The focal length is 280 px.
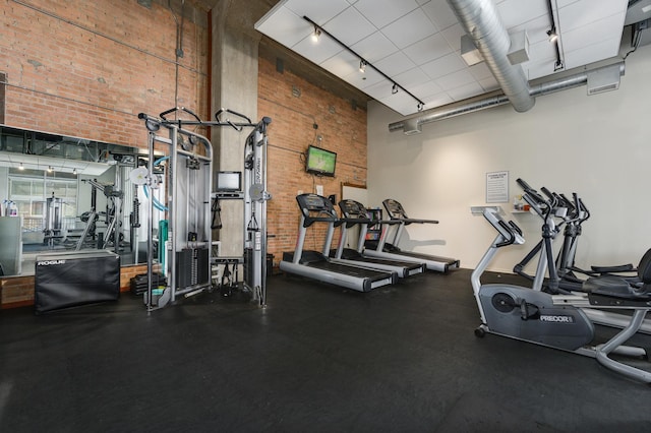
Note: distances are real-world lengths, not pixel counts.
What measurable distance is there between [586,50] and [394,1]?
3.27 metres

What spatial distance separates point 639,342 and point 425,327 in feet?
6.18

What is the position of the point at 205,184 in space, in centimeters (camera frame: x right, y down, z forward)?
(-181, -48, 421)

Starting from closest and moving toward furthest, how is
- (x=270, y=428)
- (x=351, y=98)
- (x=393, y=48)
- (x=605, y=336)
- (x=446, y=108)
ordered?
1. (x=270, y=428)
2. (x=605, y=336)
3. (x=393, y=48)
4. (x=446, y=108)
5. (x=351, y=98)

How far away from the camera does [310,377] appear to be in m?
1.93

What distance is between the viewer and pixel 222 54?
4781mm

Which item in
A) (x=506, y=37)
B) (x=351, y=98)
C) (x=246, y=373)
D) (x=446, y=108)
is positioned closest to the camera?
(x=246, y=373)

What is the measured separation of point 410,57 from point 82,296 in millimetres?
5850

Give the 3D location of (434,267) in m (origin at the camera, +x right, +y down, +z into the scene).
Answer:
(2.25, 1.06, 5.72)

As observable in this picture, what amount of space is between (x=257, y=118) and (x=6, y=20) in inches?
134

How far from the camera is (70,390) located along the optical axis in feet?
5.82

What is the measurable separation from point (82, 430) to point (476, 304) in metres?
3.89

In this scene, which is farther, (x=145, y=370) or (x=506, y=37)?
(x=506, y=37)

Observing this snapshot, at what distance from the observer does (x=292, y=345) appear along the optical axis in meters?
2.44

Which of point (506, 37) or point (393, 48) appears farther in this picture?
point (393, 48)

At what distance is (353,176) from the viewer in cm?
801

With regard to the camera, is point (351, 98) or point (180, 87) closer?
point (180, 87)

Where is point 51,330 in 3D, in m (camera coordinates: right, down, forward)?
(-2.66, 1.11, 2.70)

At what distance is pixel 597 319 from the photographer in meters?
2.91

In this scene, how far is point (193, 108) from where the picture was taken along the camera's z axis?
494cm

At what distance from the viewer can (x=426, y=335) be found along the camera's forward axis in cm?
267

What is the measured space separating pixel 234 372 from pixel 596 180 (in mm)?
6495

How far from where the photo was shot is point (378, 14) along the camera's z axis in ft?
12.2
